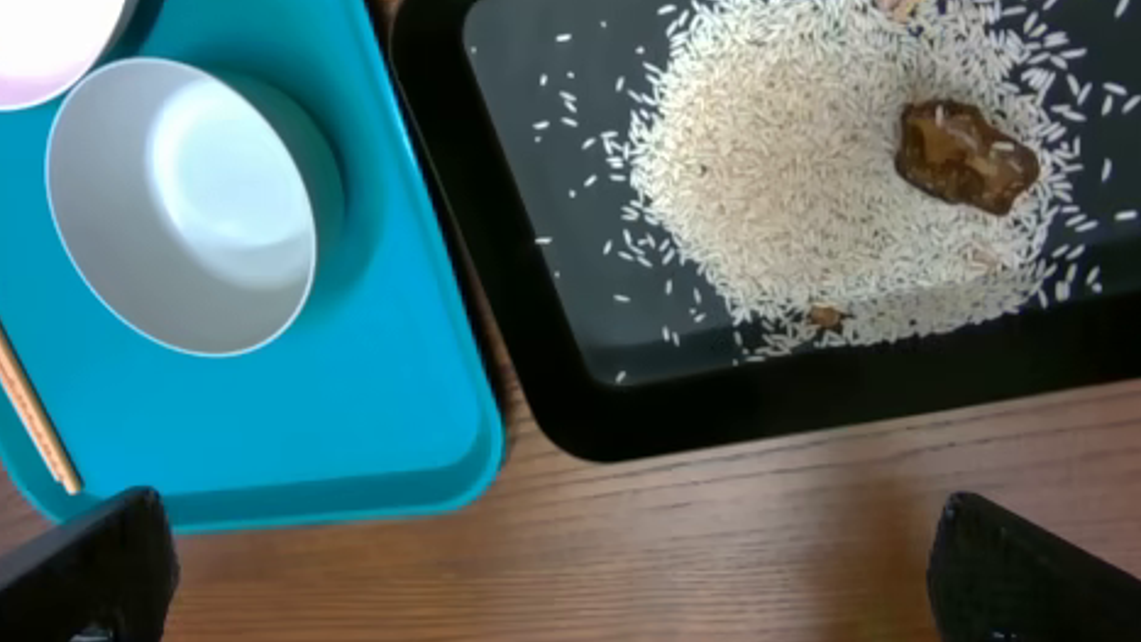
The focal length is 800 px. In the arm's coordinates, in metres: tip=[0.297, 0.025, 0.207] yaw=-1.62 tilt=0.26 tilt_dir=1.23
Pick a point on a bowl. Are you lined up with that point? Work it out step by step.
Bowl: pixel (194, 186)
Going straight down, the gripper lands at: (697, 142)
Offset right in the image ≈ -0.217 m
Offset up in the image ≈ -0.033 m
Image right, in the arm's axes = (cos(yaw), sin(yaw)) = (cos(-1.62), sin(-1.62)) = (-0.049, -0.999)
Image up, in the arm's axes = (-sin(yaw), cos(yaw)) = (0.999, -0.049)
Move = offset right × image right + offset up × image up = -0.217 × (-0.049, -0.999) + (-0.033) × (0.999, -0.049) = (-0.022, 0.218) m
Target = tip + move = (0.297, 0.025) + (-0.022, 0.218) = (0.275, 0.243) m
Length of the move = √((-0.022)² + 0.218²) = 0.219 m
Lined up (within 0.02 m)? 0.219 ≥ 0.02, so no
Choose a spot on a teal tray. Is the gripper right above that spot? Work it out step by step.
Teal tray: pixel (335, 428)
Going straight down, the gripper lands at: (697, 142)
Offset right in the image ≈ -0.162 m
Offset up in the image ≈ -0.151 m
Image right, in the arm's axes = (cos(yaw), sin(yaw)) = (cos(-1.62), sin(-1.62)) = (-0.049, -0.999)
Image up, in the arm's axes = (-sin(yaw), cos(yaw)) = (0.999, -0.049)
Move = offset right × image right + offset up × image up = -0.162 × (-0.049, -0.999) + (-0.151) × (0.999, -0.049) = (-0.143, 0.169) m
Target = tip + move = (0.297, 0.025) + (-0.143, 0.169) = (0.154, 0.194) m
Length of the move = √((-0.143)² + 0.169²) = 0.221 m
Lined up (within 0.02 m)? 0.221 ≥ 0.02, so no
